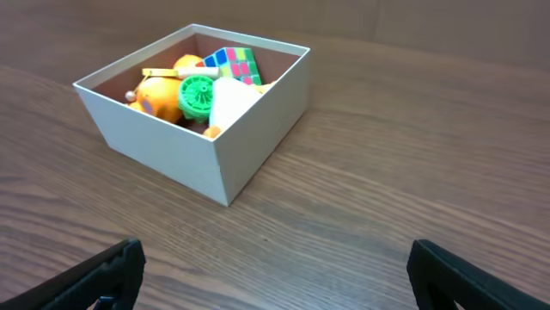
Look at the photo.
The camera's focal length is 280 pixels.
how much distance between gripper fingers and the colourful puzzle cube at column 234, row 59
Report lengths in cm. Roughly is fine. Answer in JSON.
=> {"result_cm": 31}
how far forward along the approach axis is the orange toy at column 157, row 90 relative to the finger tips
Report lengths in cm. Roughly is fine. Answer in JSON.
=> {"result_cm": 25}
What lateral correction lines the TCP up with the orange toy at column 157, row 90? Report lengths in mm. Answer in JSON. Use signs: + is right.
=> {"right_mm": -136}
